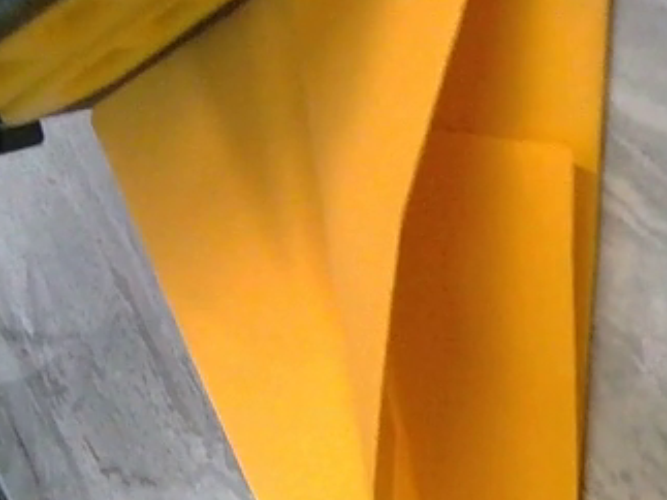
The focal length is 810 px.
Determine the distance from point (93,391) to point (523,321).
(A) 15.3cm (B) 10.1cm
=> A
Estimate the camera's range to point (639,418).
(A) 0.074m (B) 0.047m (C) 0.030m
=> A
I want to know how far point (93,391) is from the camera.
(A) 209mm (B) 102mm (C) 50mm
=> A
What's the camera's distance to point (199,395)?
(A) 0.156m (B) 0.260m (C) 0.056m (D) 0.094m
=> A
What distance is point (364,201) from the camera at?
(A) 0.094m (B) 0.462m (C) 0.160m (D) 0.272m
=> A
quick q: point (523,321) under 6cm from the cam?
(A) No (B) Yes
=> A
